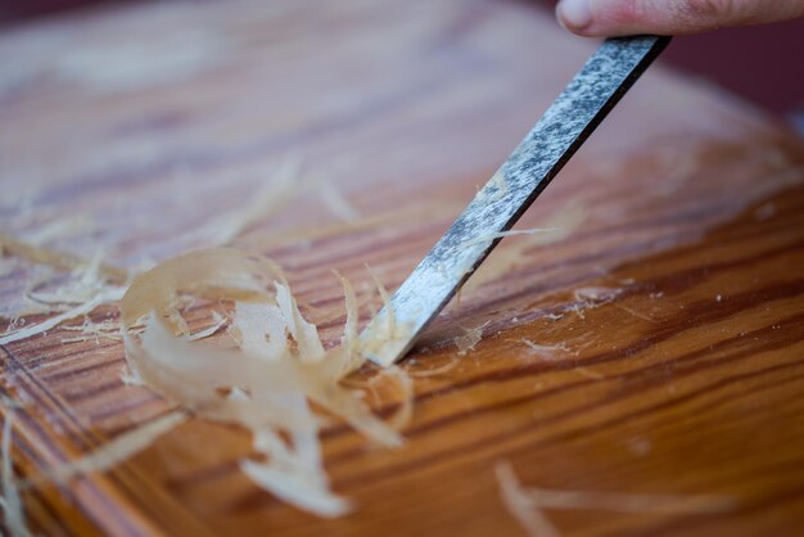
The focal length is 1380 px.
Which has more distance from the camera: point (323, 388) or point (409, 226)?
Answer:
Point (409, 226).
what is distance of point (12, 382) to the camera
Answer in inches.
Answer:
12.7 in.
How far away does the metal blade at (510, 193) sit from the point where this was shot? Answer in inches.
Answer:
13.0 in.
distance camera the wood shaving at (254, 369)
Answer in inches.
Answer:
11.9 in.
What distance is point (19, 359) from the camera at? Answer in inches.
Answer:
13.1 in.
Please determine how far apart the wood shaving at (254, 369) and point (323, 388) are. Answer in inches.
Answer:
0.7 in.
